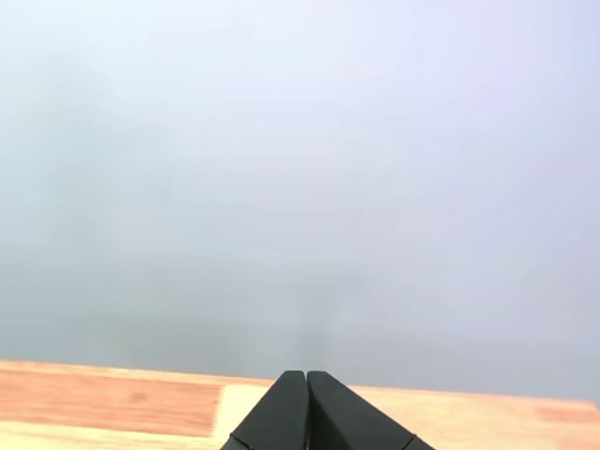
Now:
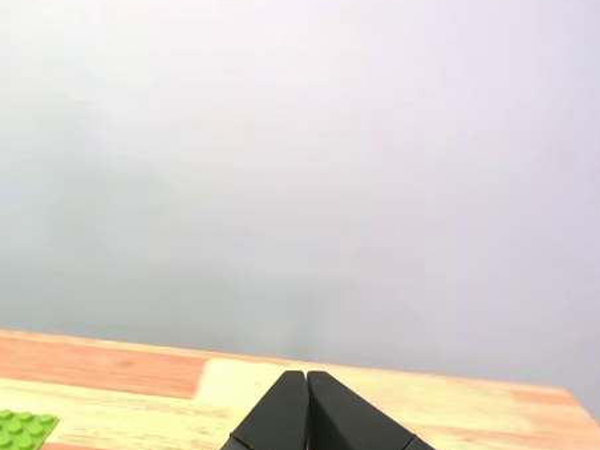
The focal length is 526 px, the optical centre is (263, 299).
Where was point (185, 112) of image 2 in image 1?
[184, 101]
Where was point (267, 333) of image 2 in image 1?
[279, 323]
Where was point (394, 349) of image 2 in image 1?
[409, 335]
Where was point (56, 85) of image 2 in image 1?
[48, 78]
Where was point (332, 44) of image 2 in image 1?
[337, 22]
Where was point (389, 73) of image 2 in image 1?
[398, 51]
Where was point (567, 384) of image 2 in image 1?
[585, 363]
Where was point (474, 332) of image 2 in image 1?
[490, 315]
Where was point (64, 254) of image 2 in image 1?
[69, 251]
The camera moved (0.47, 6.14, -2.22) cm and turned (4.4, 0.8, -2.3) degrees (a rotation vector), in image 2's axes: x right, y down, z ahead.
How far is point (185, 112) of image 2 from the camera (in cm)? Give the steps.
Same point in image 1: (184, 101)
Lens distortion: small
Corrected for the turn = (184, 101) rotated by (-4.4, -0.8, 2.3) degrees = (186, 142)
Disparity in y = 142 − 112 = 30 px
Pixels from centre = 142 − 299 = -157 px
Depth = (focal length × move down − pixels from centre × move ahead) ÷ disparity = (526 × 6.14 − (-157) × (-2.22)) ÷ 30 = (3229.64 − 348.54) ÷ 30 = 2881.1 ÷ 30 = 96.0 cm
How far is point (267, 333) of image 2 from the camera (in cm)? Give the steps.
Same point in image 1: (279, 323)
Lens distortion: small
Corrected for the turn = (279, 323) rotated by (-4.4, -0.8, 2.3) degrees = (270, 364)
Disparity in y = 364 − 333 = 31 px
Pixels from centre = 364 − 299 = 65 px
Depth = (focal length × move down − pixels from centre × move ahead) ÷ disparity = (526 × 6.14 − 65 × (-2.22)) ÷ 31 = (3229.64 − (-144.3)) ÷ 31 = 3373.94 ÷ 31 = 108.8 cm
